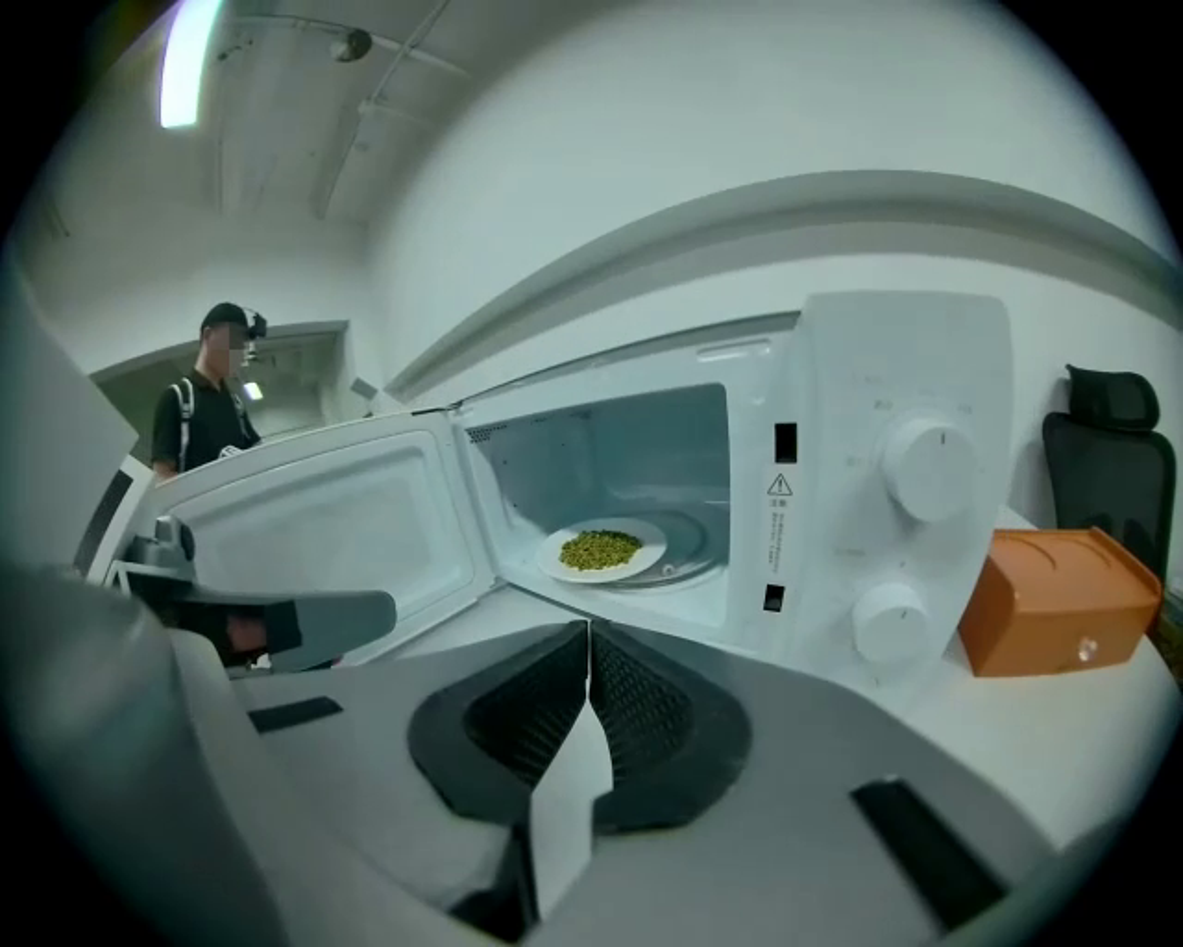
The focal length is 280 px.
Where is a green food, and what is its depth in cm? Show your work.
Pixel: (599, 548)
Edge pixels: (561, 551), (636, 551)
Size in the image = 636 - 561 = 75 px
Actual size ≈ 8.8 cm
Distance = focal length × actual size / size in the image = 280 × 8.8 / 75 = 32.9 cm
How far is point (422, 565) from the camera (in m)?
0.29
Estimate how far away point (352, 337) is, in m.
1.70
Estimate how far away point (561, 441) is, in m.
0.47
